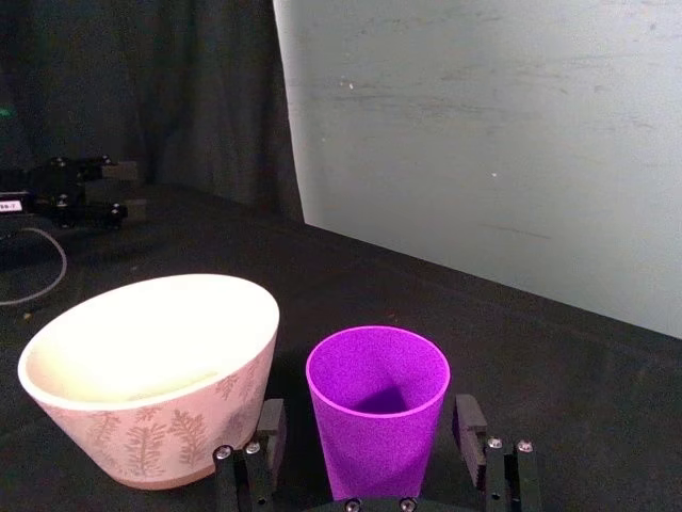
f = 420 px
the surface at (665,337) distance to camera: 34 cm
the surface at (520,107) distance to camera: 64 cm
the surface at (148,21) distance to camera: 79 cm
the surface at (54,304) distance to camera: 42 cm
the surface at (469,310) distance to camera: 39 cm
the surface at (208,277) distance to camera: 29 cm
